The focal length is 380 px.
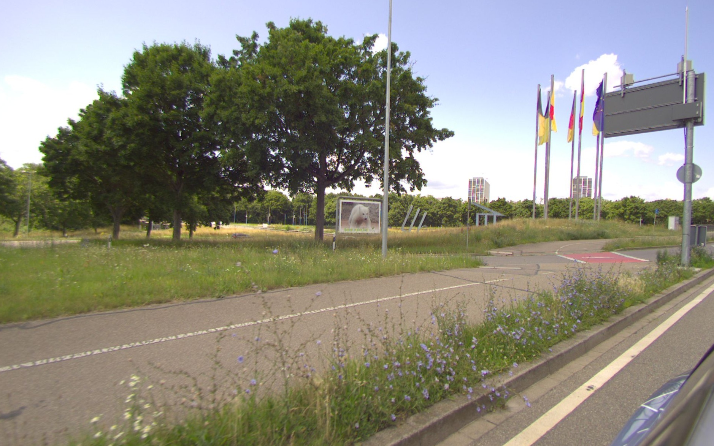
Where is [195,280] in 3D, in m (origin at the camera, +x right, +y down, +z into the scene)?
(-2.80, 0.95, 6.49)

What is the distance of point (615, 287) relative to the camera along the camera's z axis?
5.85 metres

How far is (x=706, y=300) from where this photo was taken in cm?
734

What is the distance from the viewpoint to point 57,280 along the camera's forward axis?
21.5 feet

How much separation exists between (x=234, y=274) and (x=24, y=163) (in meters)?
79.2

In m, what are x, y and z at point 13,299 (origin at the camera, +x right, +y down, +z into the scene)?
(-4.59, 0.99, 4.97)

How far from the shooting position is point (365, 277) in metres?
7.85

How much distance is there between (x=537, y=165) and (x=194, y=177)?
153 feet

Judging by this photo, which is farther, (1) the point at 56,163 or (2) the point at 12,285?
(1) the point at 56,163

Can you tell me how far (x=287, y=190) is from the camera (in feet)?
81.1

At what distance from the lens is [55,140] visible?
28.5 m

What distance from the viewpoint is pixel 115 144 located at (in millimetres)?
22060

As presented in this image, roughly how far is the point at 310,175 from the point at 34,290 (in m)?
17.8

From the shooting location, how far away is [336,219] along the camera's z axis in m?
58.6

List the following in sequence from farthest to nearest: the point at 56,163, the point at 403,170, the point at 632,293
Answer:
1. the point at 56,163
2. the point at 403,170
3. the point at 632,293

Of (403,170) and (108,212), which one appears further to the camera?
(108,212)

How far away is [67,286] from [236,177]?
20.6 m

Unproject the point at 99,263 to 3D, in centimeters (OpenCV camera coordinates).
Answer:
(-596, 91, 865)

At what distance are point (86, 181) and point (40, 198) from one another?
3719 cm

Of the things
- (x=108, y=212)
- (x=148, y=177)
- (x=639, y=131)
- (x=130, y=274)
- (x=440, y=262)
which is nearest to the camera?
(x=130, y=274)

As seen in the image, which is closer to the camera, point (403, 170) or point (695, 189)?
point (695, 189)

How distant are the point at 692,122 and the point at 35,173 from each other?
40.5 meters

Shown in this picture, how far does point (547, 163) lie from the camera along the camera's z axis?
56.2m
